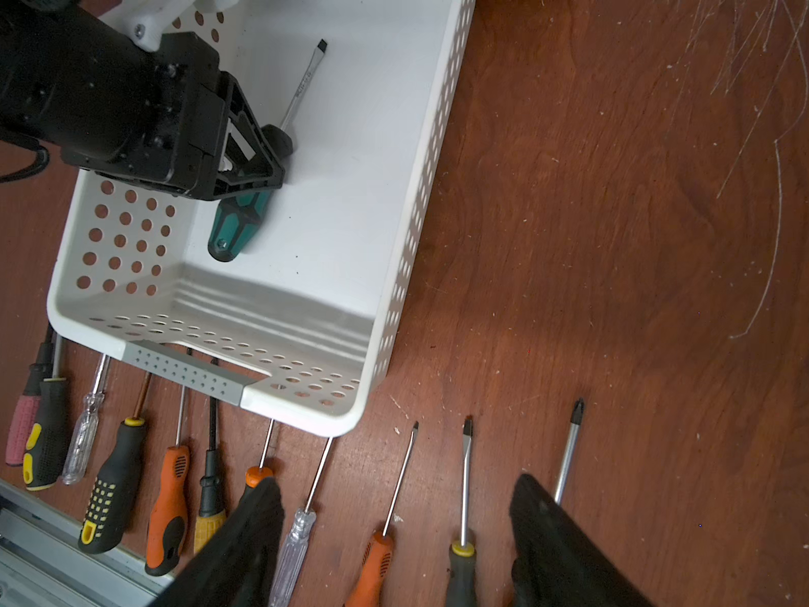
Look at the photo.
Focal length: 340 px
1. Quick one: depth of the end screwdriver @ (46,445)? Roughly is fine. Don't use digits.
twenty-eight centimetres
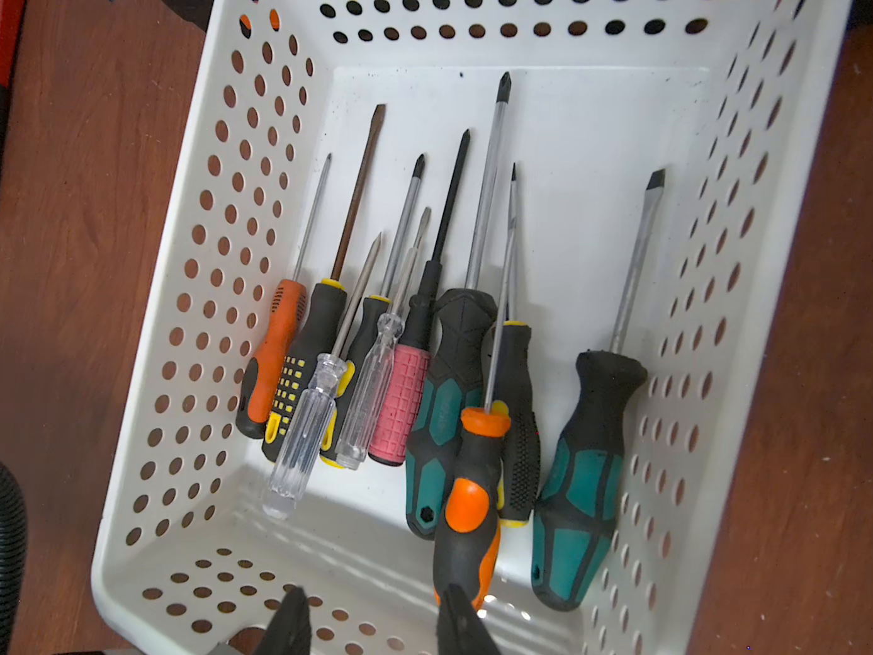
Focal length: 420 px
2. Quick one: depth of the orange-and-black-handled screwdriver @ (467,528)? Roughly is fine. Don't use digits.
seventeen centimetres
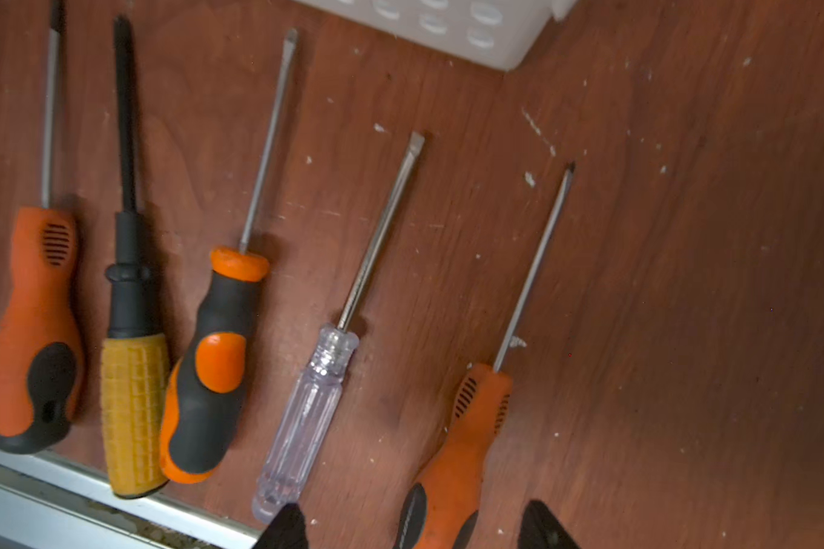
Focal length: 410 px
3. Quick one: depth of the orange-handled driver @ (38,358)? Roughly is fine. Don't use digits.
fourteen centimetres
